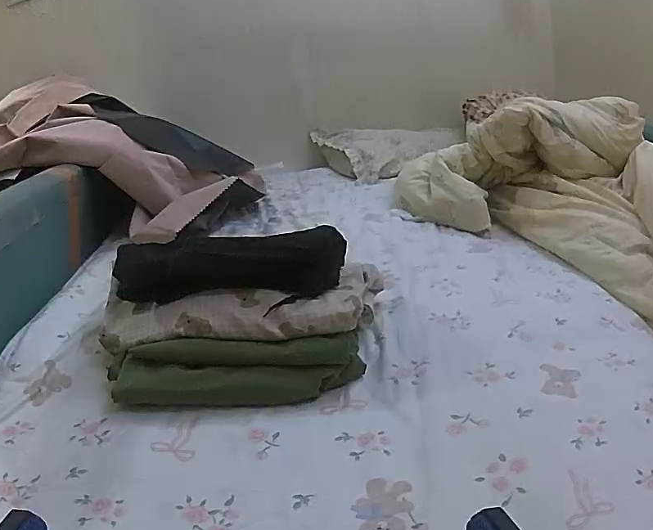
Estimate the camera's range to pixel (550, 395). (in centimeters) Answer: I'd say 48.7 centimeters.
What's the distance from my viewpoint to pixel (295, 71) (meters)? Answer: The depth is 1.583 meters.
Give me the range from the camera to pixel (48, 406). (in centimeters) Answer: 49.8 centimeters from the camera.
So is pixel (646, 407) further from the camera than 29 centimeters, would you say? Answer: Yes
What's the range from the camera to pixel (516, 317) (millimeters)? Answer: Roughly 646 millimeters.
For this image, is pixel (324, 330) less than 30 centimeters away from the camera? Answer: No
